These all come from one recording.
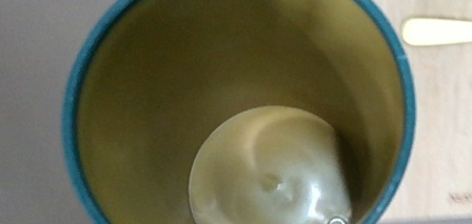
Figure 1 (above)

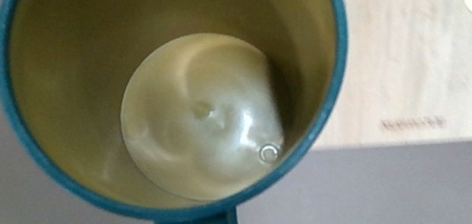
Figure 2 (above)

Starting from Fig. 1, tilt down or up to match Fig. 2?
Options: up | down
down
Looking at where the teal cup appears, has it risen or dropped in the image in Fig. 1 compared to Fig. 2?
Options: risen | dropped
dropped
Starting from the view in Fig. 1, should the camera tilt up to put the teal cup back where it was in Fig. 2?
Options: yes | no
no
